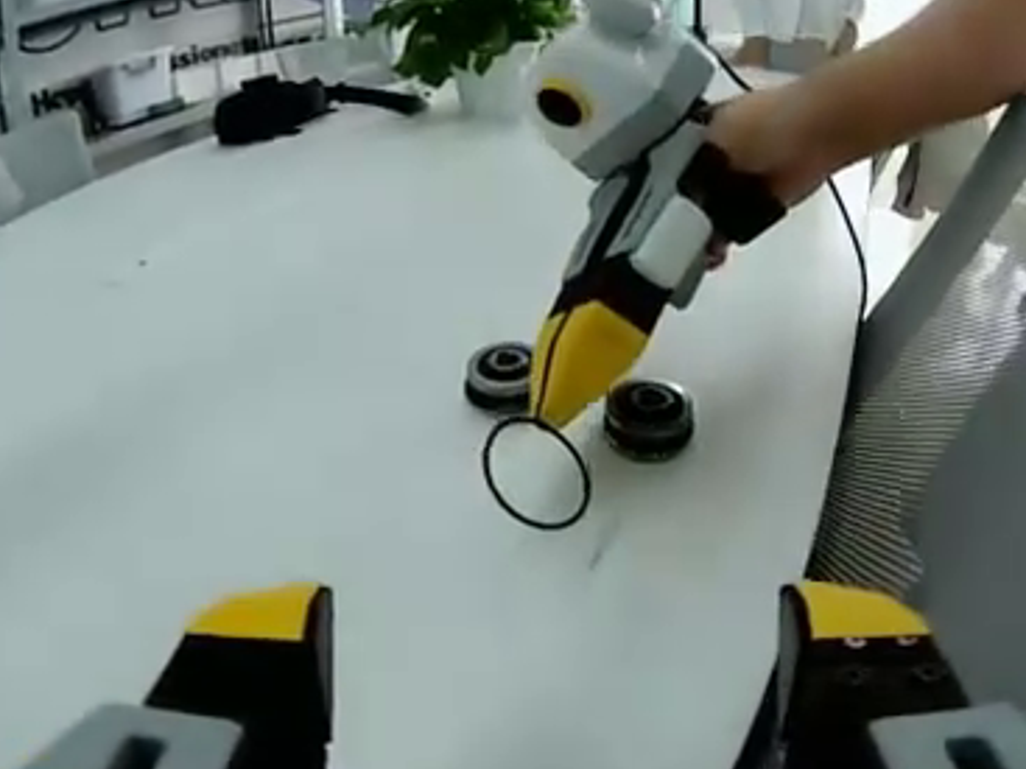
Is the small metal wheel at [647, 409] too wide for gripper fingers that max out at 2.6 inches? No
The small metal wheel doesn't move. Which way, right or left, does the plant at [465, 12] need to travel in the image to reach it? Right
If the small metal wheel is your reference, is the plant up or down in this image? Up
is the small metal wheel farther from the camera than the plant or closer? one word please Closer
